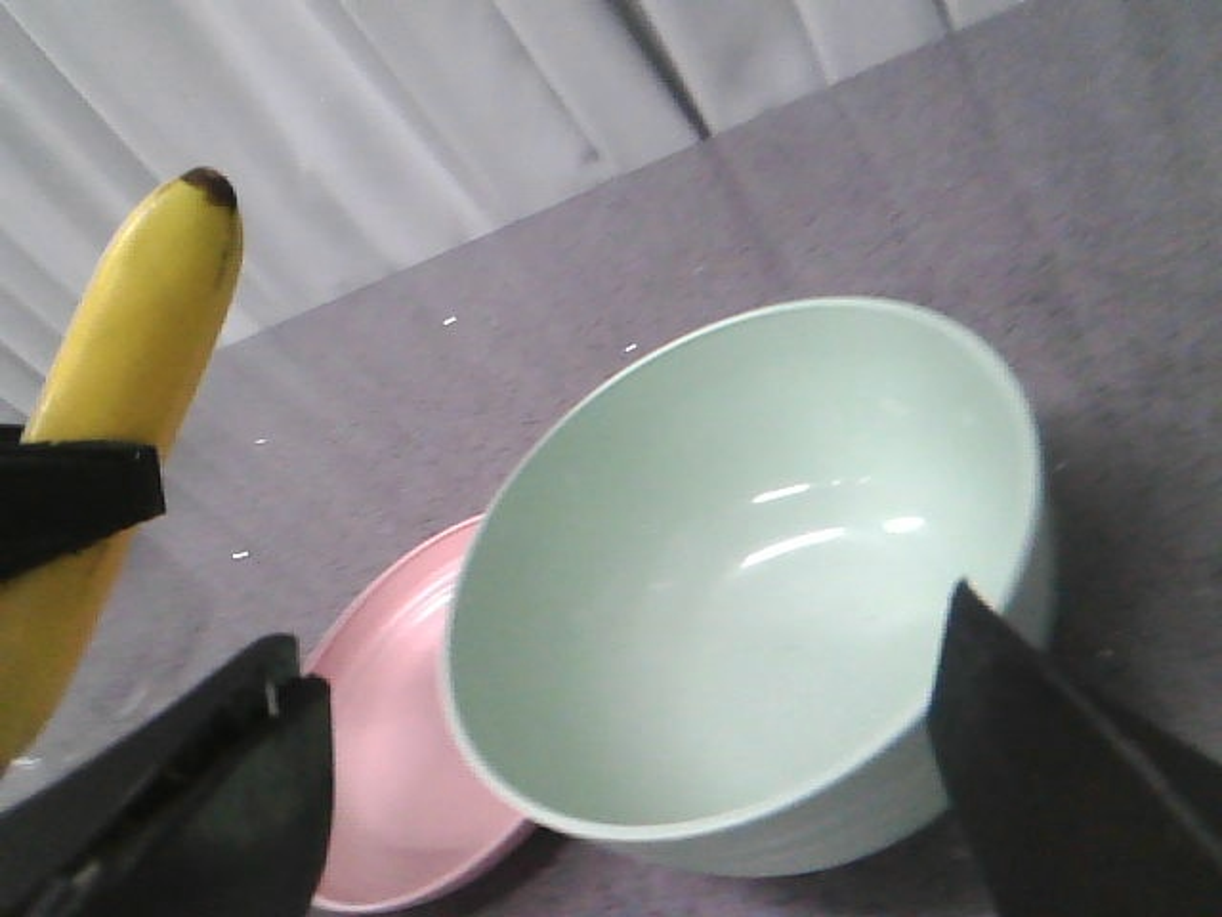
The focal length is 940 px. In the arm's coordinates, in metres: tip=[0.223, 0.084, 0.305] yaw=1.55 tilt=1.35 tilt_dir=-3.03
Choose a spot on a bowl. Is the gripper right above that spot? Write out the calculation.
Bowl: at (694, 640)
Where the gripper would land: below the image
Offset right in the image ≈ -0.074 m
Offset up in the image ≈ 0.177 m
Image right, in the arm's axes = (cos(yaw), sin(yaw)) = (cos(1.55), sin(1.55)) = (0.021, 1.000)
Image up, in the arm's axes = (-sin(yaw), cos(yaw)) = (-1.000, 0.021)
Move = offset right × image right + offset up × image up = -0.074 × (0.021, 1.000) + 0.177 × (-1.000, 0.021) = (-0.179, -0.070) m
Target = tip + move = (0.223, 0.084) + (-0.179, -0.070) = (0.044, 0.014) m
Distance to move = √((-0.179)² + (-0.070)²) = 0.192 m
Lined up (within 0.02 m)? 0.192 ≥ 0.02, so no
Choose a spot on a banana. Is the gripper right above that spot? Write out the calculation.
Banana: at (138, 344)
Where the gripper would land: below the image
Offset right in the image ≈ -0.127 m
Offset up in the image ≈ 0.149 m
Image right, in the arm's axes = (cos(yaw), sin(yaw)) = (cos(1.55), sin(1.55)) = (0.021, 1.000)
Image up, in the arm's axes = (-sin(yaw), cos(yaw)) = (-1.000, 0.021)
Move = offset right × image right + offset up × image up = -0.127 × (0.021, 1.000) + 0.149 × (-1.000, 0.021) = (-0.152, -0.124) m
Target = tip + move = (0.223, 0.084) + (-0.152, -0.124) = (0.071, -0.040) m
Distance to move = √((-0.152)² + (-0.124)²) = 0.196 m
Lined up (within 0.02 m)? 0.196 ≥ 0.02, so no
